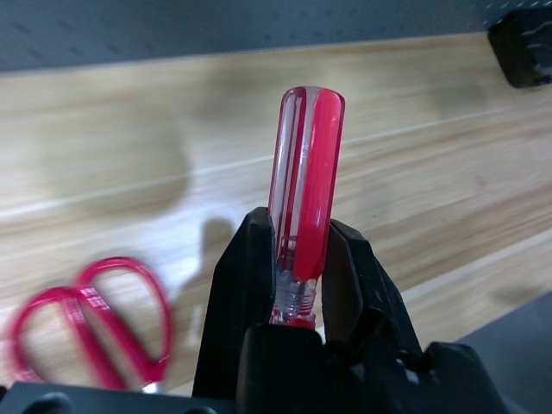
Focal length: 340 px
Prompt: Tell me the distance from the camera to point <540, 138>. I need it in inches.
Response: 14.0 inches

Prompt: Let me know the depth of point <347, 143>. I need it in inches.
Response: 11.5 inches

Prompt: Let me check the distance from point <505, 110> to point <211, 335>. I need it in inches.
Response: 15.7 inches

Prompt: Depth-wise, which is further back, point <505, 110> or point <304, 339>?
Response: point <505, 110>

Prompt: Looking at this photo, what's the depth of point <211, 335>? I need it in inches.
Response: 3.0 inches

Prompt: Work out how far point <15, 261> is from the camera's viewpoint. I need it in inches.
Response: 8.3 inches

Prompt: depth from camera for point <524, 203>
I need it in inches.
Response: 12.9 inches

